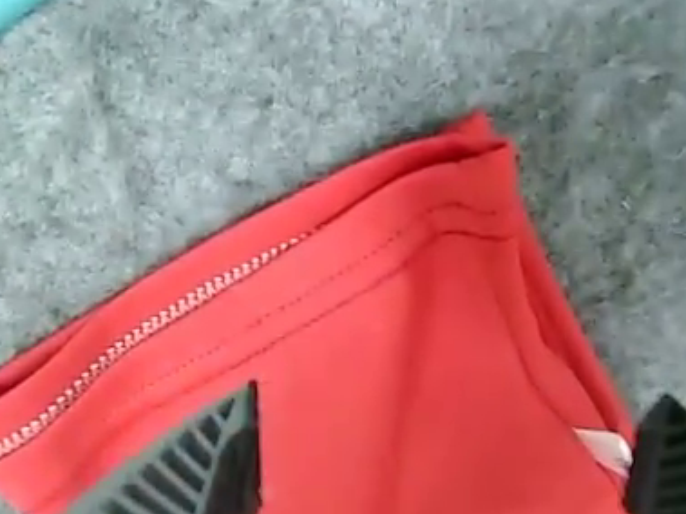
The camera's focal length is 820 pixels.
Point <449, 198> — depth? Looks like 185mm.
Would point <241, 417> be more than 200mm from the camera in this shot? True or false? False.
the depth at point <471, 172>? Maybe 183mm.
